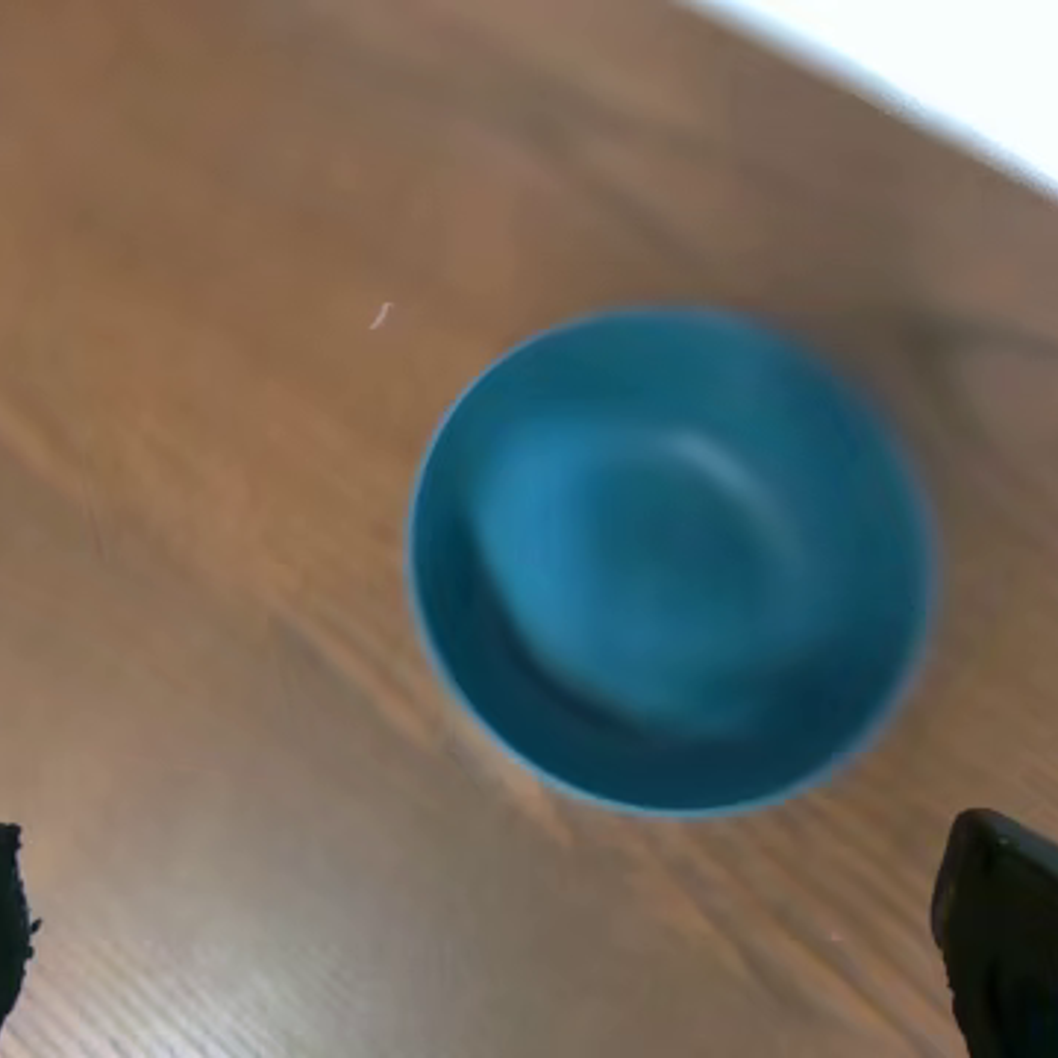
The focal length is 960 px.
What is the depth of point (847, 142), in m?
0.42
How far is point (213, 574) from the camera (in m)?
0.37
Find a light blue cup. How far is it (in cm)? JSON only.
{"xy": [674, 527], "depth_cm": 37.3}
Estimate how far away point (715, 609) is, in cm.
36.4
